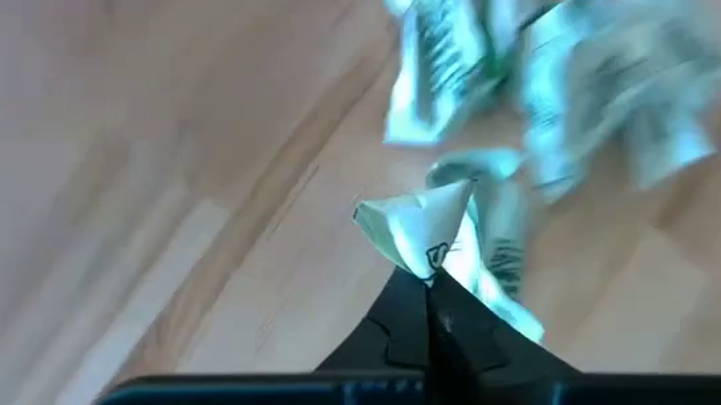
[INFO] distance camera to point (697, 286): 175 millimetres
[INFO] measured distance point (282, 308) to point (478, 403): 86 millimetres
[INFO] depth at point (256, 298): 132 millimetres
